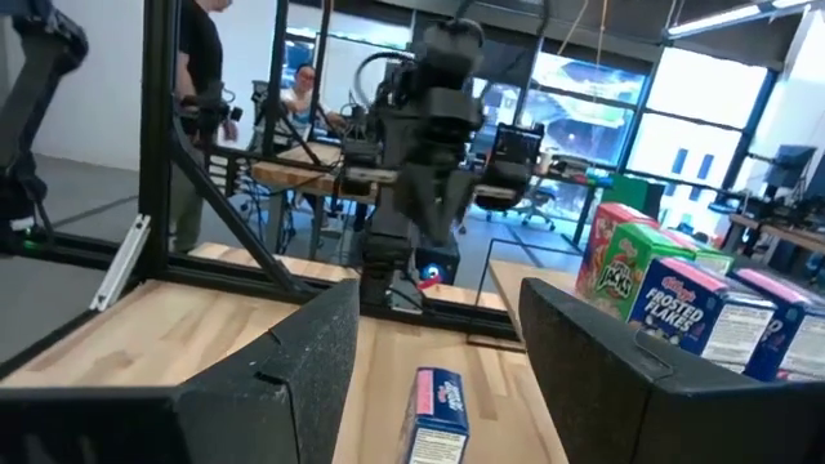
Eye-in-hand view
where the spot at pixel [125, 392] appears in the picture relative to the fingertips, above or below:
below
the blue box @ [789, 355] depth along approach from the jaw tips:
142 mm
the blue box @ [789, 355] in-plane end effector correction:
right 252 mm, then down 128 mm
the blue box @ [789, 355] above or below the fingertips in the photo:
below
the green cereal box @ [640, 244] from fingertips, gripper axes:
right 211 mm, then down 101 mm, then forward 276 mm
